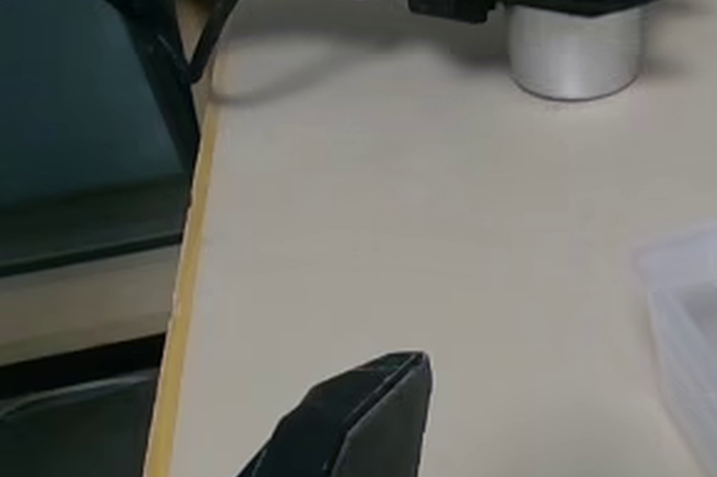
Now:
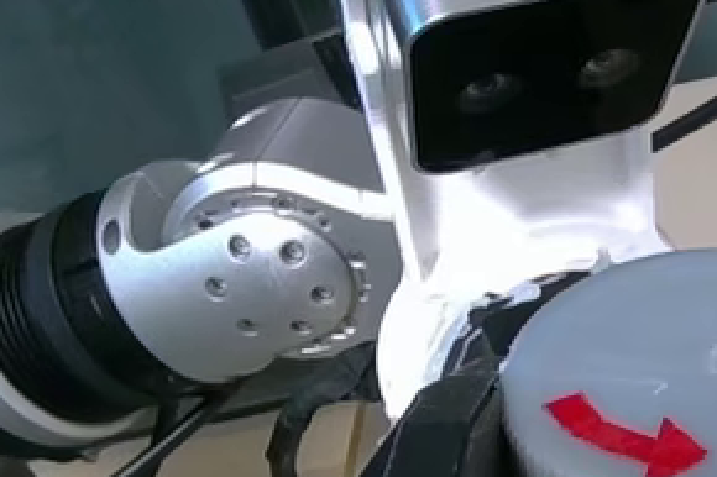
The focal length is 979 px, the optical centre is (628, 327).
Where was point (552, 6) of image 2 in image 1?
out of view
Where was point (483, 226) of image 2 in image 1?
out of view
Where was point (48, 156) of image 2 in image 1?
out of view
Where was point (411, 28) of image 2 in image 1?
out of view
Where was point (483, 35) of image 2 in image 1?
out of view
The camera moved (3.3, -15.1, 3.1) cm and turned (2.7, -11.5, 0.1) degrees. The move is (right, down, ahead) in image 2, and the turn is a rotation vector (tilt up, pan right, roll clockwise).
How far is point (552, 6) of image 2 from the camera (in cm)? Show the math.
Match in image 1: out of view, so can't triangulate
Depth ≈ 14.1 cm
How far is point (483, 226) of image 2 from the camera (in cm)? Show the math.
Match in image 1: out of view, so can't triangulate
Depth ≈ 18.6 cm
